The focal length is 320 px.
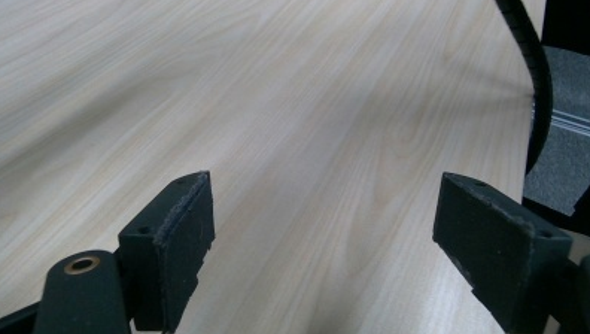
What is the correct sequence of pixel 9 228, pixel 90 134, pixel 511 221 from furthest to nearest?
1. pixel 90 134
2. pixel 9 228
3. pixel 511 221

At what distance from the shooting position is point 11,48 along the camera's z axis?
0.867ft

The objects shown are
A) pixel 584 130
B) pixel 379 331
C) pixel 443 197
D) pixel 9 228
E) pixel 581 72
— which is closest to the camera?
pixel 443 197

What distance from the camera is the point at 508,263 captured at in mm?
72

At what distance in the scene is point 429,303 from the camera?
14.5cm

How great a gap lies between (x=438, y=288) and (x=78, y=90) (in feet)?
0.865

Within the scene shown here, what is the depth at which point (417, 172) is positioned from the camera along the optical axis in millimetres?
190

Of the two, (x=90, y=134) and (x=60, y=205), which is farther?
(x=90, y=134)

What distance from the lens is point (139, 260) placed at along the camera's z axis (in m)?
0.067

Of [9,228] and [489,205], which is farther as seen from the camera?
[9,228]

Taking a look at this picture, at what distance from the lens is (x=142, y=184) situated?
184 millimetres

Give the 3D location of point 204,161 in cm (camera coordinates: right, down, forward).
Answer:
(-5.4, -0.3, 19.4)

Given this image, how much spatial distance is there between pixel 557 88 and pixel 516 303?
1.511 metres

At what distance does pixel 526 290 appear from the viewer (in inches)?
2.68

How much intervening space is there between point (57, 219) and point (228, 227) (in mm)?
91

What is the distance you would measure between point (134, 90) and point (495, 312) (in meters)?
0.244

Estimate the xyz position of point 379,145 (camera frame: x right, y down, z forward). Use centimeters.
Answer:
(5.3, -1.3, 20.3)

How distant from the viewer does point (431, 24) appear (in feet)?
0.960

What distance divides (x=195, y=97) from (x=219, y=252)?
119 millimetres

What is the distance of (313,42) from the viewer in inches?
10.74

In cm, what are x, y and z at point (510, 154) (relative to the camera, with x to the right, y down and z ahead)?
(13.4, -0.8, 19.9)

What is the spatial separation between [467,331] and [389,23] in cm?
25.5

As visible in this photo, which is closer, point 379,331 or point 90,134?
point 379,331
